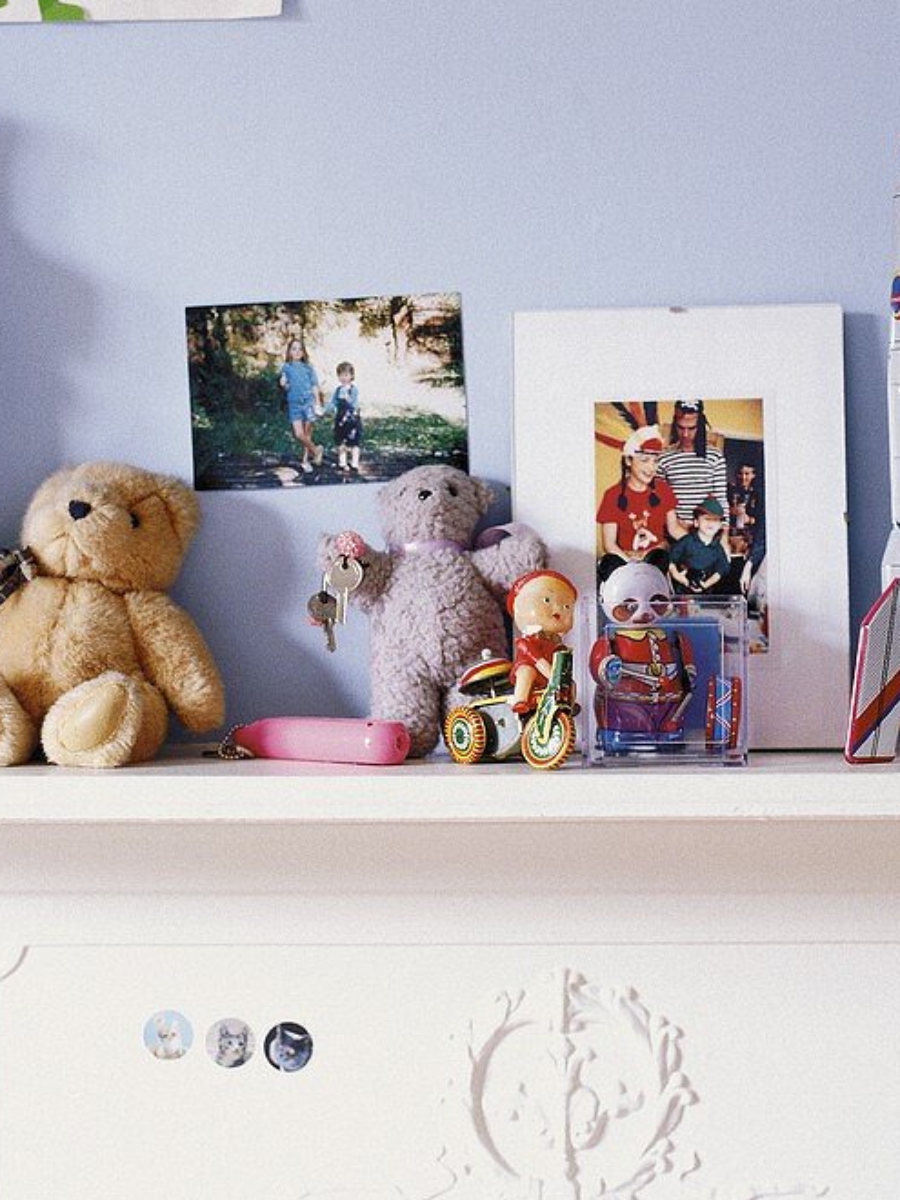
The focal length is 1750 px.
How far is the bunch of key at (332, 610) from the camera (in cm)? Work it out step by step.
Endpoints: (361, 562), (328, 652)
True size ≈ 6.6 cm
Apparent size = √((361 − 328)² + (652 − 562)²) = 96 px
Distance = focal length × true size ÷ apparent size = 1750 × 6.6 ÷ 96 = 120.3 cm
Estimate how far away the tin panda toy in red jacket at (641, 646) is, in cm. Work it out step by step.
Endpoints: (636, 561), (643, 752)
True size ≈ 12.7 cm
Apparent size = √((643 − 636)² + (752 − 561)²) = 191 px
Distance = focal length × true size ÷ apparent size = 1750 × 12.7 ÷ 191 = 116.4 cm
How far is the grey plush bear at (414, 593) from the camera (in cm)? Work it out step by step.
Endpoints: (540, 537), (370, 712)
True size ≈ 16.8 cm
Apparent size = √((540 − 370)² + (712 − 537)²) = 244 px
Distance = focal length × true size ÷ apparent size = 1750 × 16.8 ÷ 244 = 120.5 cm
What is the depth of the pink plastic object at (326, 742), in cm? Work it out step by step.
Endpoints: (223, 739), (411, 744)
True size ≈ 12.5 cm
Apparent size = √((411 − 223)² + (744 − 739)²) = 188 px
Distance = focal length × true size ÷ apparent size = 1750 × 12.5 ÷ 188 = 116.4 cm
